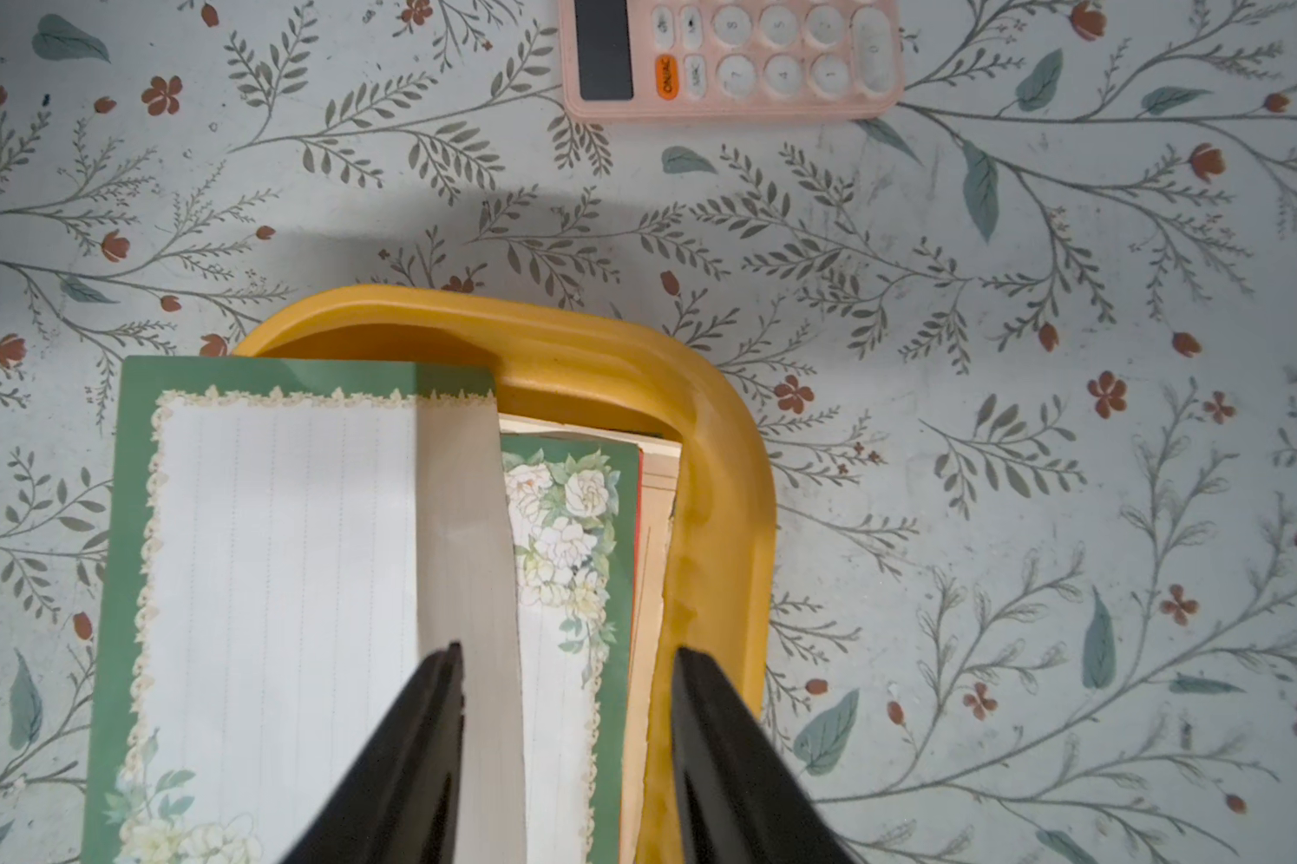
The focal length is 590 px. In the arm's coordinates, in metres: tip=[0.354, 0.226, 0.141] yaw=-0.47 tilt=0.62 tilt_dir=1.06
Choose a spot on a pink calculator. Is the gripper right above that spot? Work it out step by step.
Pink calculator: pixel (726, 9)
Going straight down, the gripper lands at: (570, 561)
Offset right in the picture: about 0.061 m
Offset up in the picture: about 0.200 m
Picture right, in the arm's axes = (cos(yaw), sin(yaw)) = (cos(-0.47), sin(-0.47)) = (0.892, -0.453)
Picture up, in the arm's axes = (-sin(yaw), cos(yaw)) = (0.453, 0.892)
Move = offset right * picture right + offset up * picture up = 0.061 * (0.892, -0.453) + 0.200 * (0.453, 0.892) = (0.145, 0.151) m
Goal = tip + move = (0.354, 0.226) + (0.145, 0.151) = (0.499, 0.377) m
Distance to move = sqrt(0.145^2 + 0.151^2) = 0.209 m
Lined up (within 0.02 m)? 0.209 >= 0.02, so no
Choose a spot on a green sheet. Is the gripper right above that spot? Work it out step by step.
Green sheet: pixel (280, 564)
Going straight down, the gripper lands at: (570, 561)
Offset right in the picture: about -0.078 m
Offset up in the picture: about 0.006 m
Picture right, in the arm's axes = (cos(yaw), sin(yaw)) = (cos(-0.47), sin(-0.47)) = (0.892, -0.453)
Picture up, in the arm's axes = (-sin(yaw), cos(yaw)) = (0.453, 0.892)
Move = offset right * picture right + offset up * picture up = -0.078 * (0.892, -0.453) + 0.006 * (0.453, 0.892) = (-0.067, 0.041) m
Goal = tip + move = (0.354, 0.226) + (-0.067, 0.041) = (0.287, 0.267) m
Distance to move = sqrt((-0.067)^2 + 0.041^2) = 0.079 m
Lined up (within 0.02 m)? 0.079 >= 0.02, so no
